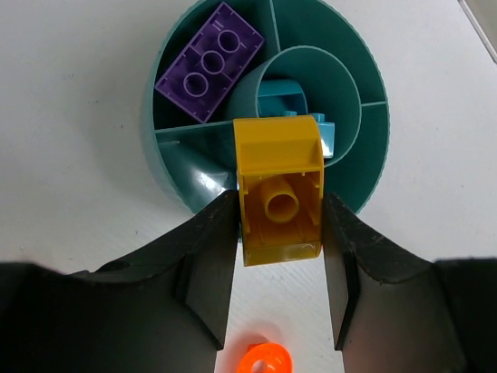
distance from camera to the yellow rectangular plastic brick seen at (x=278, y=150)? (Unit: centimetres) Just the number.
13
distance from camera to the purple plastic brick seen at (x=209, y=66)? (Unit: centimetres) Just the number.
19
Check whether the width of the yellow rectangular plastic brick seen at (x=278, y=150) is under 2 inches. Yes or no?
Yes.
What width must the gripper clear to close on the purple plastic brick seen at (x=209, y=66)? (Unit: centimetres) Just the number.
3
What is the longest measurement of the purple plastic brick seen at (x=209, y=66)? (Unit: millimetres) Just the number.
61
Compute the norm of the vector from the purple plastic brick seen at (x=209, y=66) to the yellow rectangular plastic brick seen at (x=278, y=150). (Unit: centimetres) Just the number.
9
